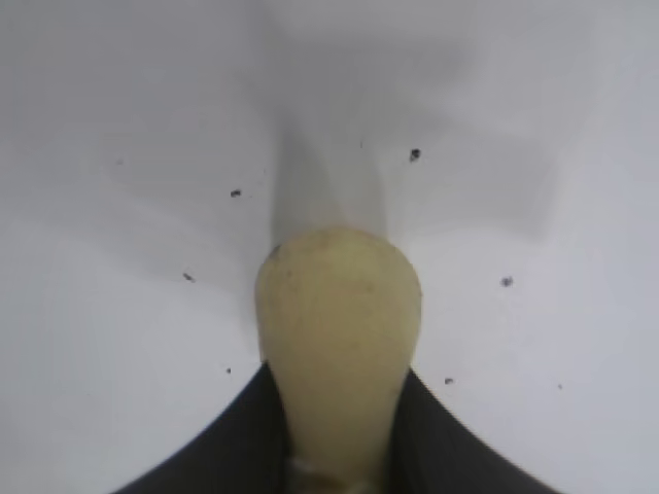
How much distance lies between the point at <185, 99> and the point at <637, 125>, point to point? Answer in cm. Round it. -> It comes to 10 cm.
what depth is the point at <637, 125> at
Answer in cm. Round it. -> Maybe 12 cm.
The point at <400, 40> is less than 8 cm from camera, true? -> Nope
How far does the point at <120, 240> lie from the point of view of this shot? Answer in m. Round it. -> Approximately 0.14 m.
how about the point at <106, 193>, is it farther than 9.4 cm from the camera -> Yep
